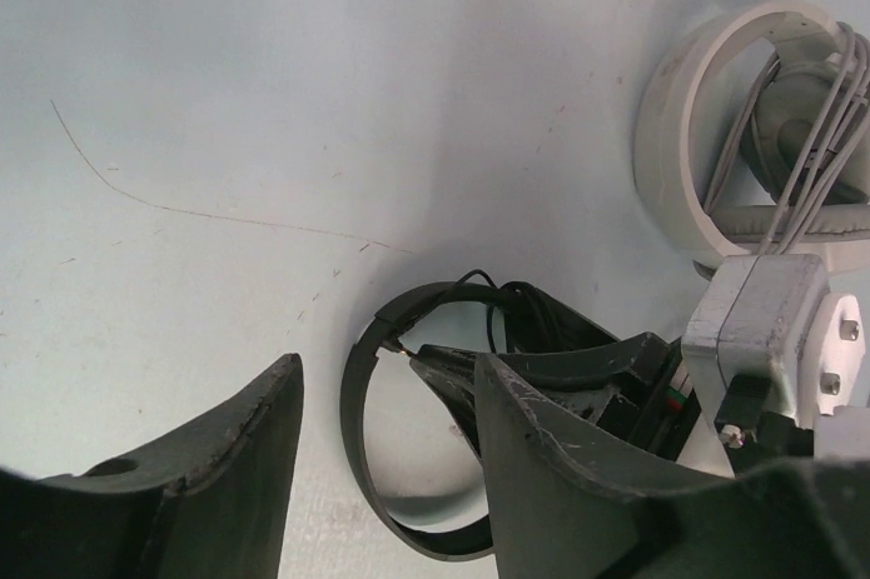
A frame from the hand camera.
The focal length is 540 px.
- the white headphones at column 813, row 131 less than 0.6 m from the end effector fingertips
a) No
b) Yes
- b
